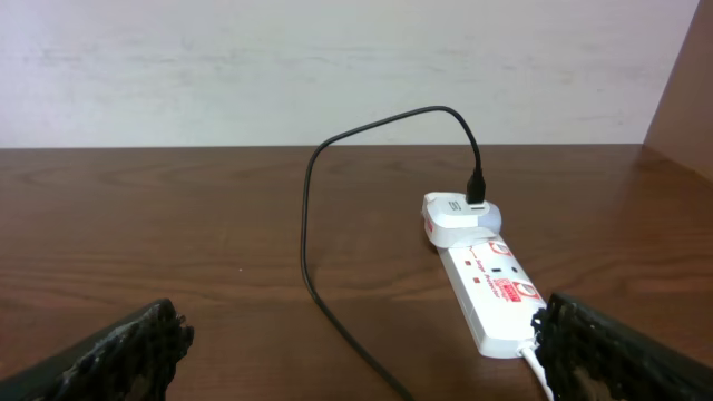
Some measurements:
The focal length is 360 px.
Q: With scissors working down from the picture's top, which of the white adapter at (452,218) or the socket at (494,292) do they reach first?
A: The white adapter
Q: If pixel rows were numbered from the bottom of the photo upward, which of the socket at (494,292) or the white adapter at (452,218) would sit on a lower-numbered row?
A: The socket
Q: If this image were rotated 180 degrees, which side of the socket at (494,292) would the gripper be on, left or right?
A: Right
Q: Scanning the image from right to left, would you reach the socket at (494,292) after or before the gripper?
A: Before
